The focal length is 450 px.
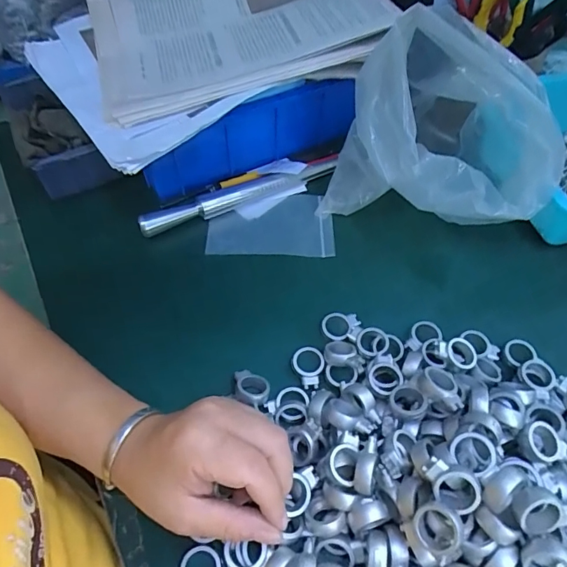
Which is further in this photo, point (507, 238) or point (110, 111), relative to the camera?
point (507, 238)

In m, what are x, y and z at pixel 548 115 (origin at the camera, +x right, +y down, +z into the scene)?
(0.204, -0.129, 0.345)

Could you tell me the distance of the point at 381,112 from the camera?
0.351 meters

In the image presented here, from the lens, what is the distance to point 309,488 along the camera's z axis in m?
0.289

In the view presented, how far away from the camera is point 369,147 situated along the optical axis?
0.369 m

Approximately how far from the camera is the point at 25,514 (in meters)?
0.219

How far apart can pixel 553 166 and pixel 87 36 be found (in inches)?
20.61

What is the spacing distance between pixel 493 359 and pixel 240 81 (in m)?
0.323

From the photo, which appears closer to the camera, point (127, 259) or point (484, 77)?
point (484, 77)

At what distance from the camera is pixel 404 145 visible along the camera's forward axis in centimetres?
32.9

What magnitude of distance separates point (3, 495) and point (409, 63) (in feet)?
1.321

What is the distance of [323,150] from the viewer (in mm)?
514

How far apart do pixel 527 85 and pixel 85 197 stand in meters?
0.435

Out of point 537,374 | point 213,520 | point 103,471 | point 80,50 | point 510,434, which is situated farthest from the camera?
point 80,50

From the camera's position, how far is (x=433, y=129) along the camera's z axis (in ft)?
1.582

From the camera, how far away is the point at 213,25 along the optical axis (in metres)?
0.505

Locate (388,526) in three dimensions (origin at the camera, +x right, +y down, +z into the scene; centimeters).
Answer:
(6.6, 15.3, 28.2)

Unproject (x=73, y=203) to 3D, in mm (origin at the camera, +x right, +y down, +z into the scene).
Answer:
(-231, -88, 494)

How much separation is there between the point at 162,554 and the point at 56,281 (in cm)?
31.3

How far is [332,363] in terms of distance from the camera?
14.13 inches

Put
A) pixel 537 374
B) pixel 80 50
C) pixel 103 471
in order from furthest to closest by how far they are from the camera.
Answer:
1. pixel 80 50
2. pixel 537 374
3. pixel 103 471

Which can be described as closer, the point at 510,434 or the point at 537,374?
the point at 510,434

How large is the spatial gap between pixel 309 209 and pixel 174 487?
0.973ft
